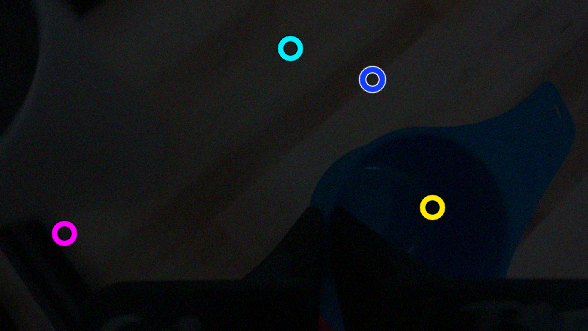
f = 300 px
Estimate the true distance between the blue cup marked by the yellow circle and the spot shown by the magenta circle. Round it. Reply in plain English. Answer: 10 in
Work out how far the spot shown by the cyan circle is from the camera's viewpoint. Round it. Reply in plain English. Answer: About 10 in from the camera.
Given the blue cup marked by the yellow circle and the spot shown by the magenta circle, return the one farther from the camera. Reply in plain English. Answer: My answer is the spot shown by the magenta circle.
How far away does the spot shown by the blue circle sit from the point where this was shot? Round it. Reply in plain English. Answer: 10 in.
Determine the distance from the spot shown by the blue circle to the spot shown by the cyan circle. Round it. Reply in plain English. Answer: Approximately 3 in.
